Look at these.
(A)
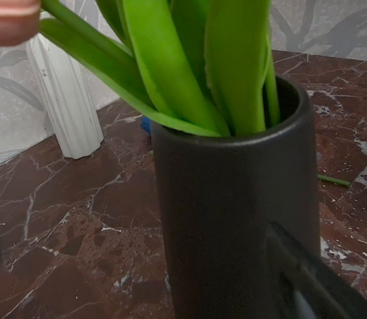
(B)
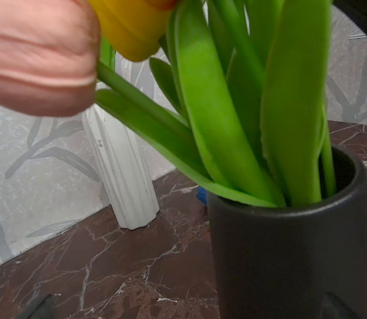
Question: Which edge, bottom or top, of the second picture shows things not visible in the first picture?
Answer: top

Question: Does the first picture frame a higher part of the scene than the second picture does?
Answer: no

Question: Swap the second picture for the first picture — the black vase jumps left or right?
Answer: left

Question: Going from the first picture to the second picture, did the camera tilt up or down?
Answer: up

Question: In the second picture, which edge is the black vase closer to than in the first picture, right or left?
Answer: right

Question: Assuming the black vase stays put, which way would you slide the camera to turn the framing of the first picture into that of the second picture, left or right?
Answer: left

